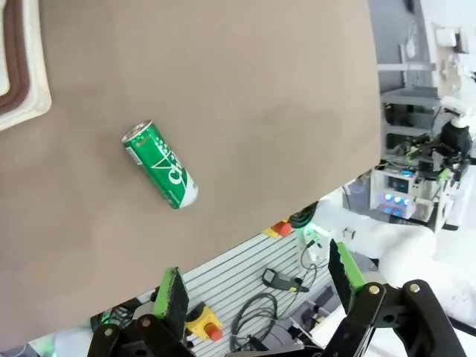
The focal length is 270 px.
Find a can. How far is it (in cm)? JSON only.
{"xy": [160, 164], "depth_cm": 35.1}
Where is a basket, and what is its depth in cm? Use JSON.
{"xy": [33, 89], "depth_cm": 25.7}
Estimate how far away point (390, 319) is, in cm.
8.9
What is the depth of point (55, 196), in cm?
31.6
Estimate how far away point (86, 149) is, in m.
0.328
